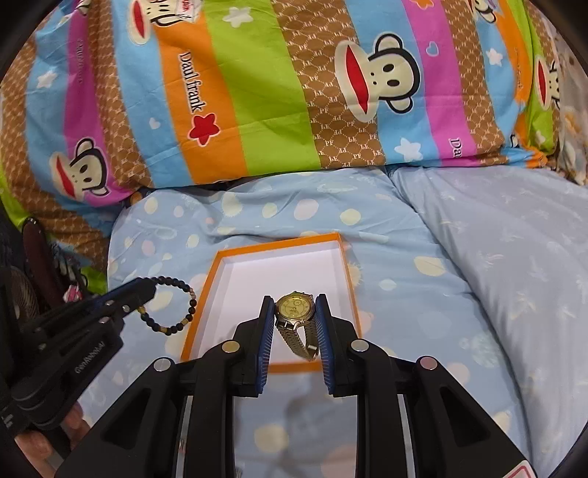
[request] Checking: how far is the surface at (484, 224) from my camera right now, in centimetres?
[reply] 27.1 cm.
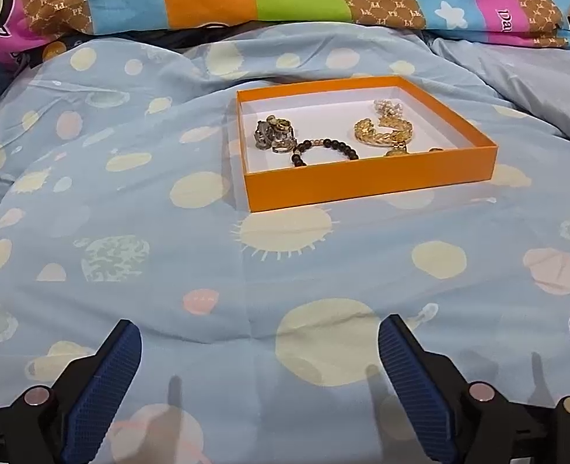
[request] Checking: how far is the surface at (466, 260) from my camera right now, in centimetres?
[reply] 19.7 cm.
